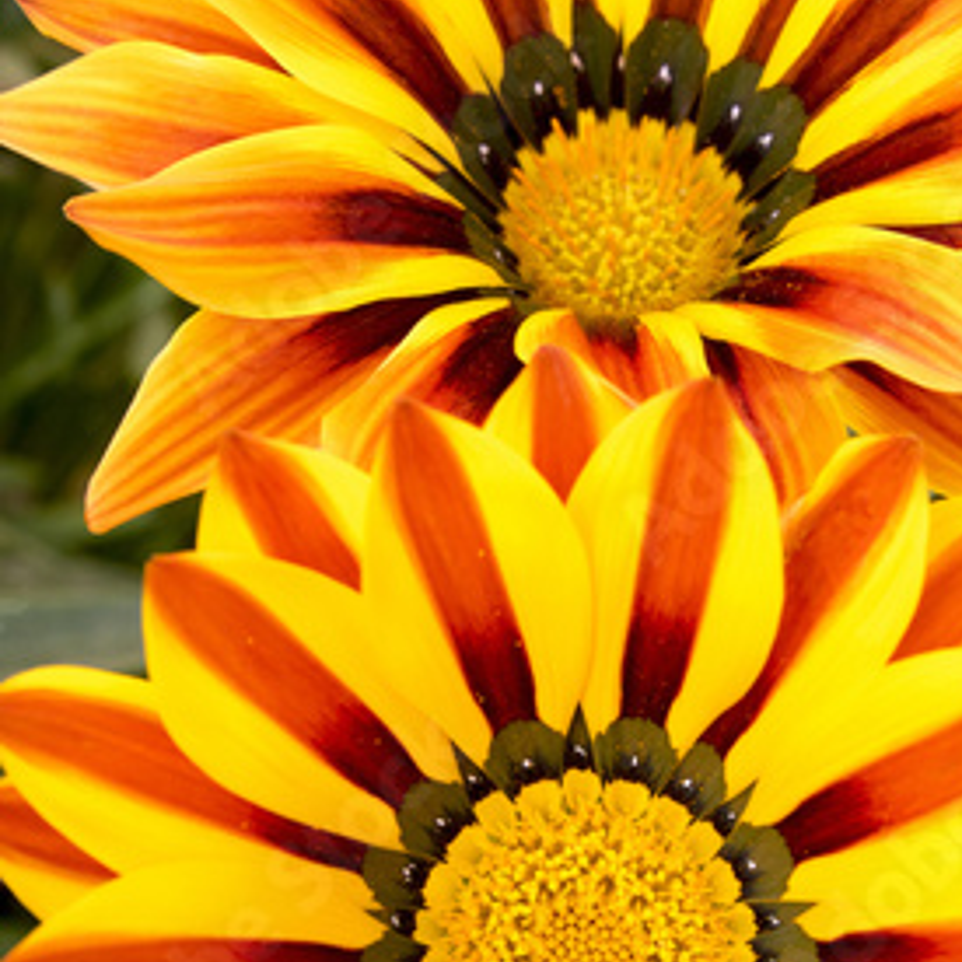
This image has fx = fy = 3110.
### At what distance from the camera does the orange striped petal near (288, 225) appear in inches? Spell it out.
eight inches

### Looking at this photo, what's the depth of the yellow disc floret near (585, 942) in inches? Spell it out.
eight inches

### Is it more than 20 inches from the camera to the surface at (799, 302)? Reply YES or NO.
NO

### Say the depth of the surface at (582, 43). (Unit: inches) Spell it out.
nine inches

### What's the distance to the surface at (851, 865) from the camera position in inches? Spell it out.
eight inches

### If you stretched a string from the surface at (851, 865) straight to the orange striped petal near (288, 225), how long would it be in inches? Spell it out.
two inches

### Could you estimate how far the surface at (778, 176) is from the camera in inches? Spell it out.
nine inches

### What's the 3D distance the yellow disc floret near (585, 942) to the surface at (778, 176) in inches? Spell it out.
two inches

